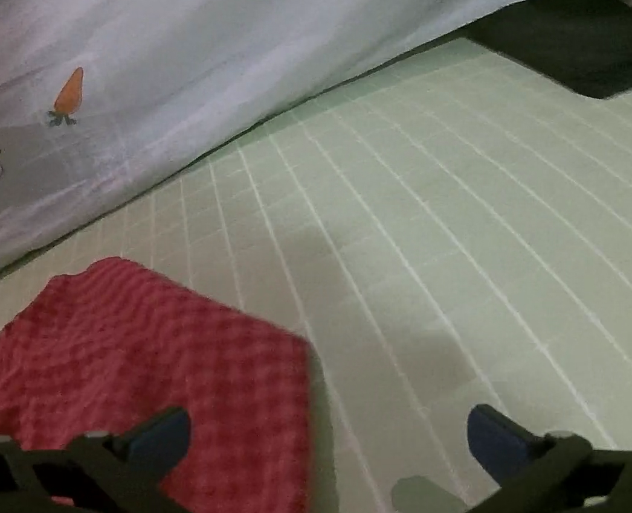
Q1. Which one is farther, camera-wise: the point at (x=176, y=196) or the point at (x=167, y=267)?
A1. The point at (x=176, y=196)

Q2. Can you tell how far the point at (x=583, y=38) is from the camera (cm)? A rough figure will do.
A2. 44 centimeters

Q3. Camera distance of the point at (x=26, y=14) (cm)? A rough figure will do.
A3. 34 centimeters

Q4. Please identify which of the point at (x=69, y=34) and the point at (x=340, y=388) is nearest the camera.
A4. The point at (x=340, y=388)

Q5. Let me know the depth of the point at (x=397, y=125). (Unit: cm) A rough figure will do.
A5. 45 centimeters

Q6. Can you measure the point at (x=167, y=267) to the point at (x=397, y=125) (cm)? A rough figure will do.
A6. 27 centimeters

